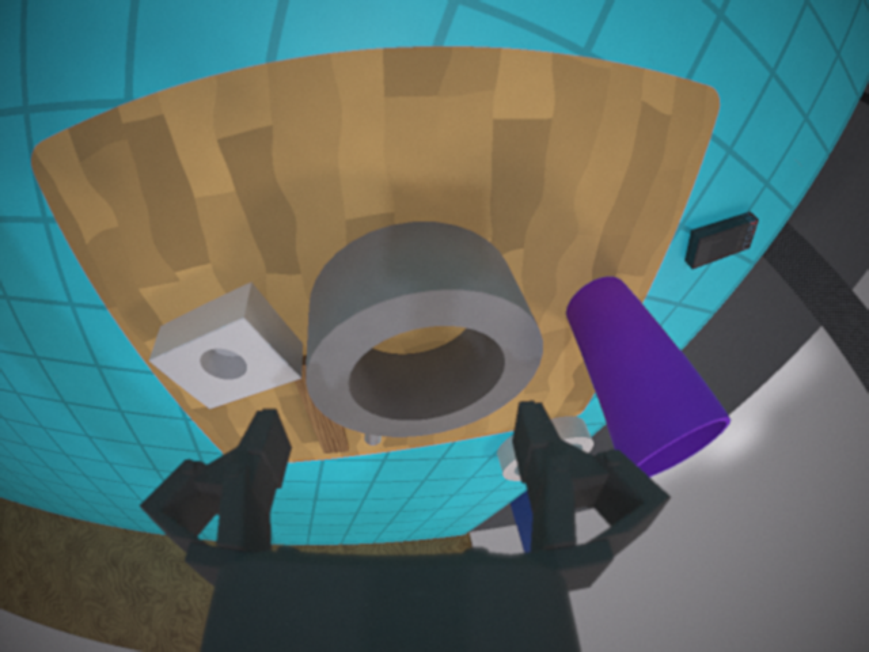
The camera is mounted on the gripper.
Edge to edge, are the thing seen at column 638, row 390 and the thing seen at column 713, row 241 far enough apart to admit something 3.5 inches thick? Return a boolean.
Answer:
false
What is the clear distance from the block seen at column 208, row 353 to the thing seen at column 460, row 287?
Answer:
about 0.4 inches
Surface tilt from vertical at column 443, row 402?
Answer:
about 0°
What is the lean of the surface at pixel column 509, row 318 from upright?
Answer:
about 90°
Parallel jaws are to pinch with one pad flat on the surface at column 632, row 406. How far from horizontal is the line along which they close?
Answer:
about 5°
